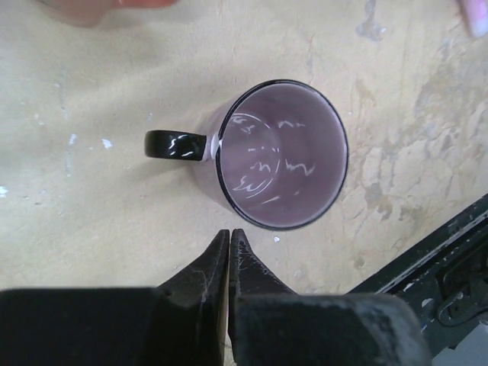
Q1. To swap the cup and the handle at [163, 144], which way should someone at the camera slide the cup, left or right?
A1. Left.

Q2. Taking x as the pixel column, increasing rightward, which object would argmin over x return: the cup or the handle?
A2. The handle.

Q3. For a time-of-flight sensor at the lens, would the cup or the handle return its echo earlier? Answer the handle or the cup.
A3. The handle.

